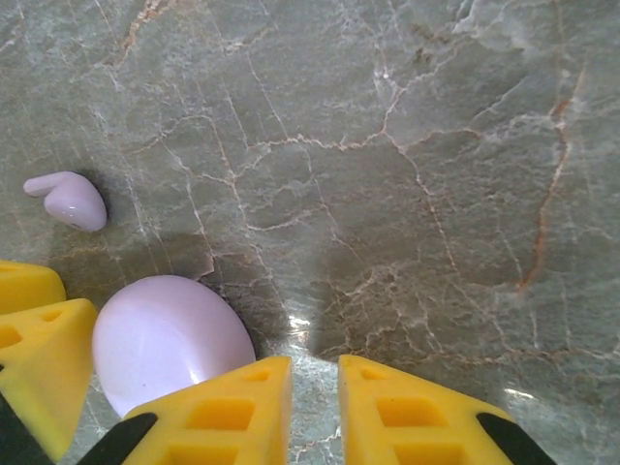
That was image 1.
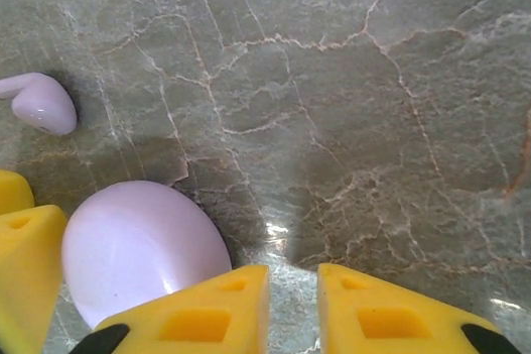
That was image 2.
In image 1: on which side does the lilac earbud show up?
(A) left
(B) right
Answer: A
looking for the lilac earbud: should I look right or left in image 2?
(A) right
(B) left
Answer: B
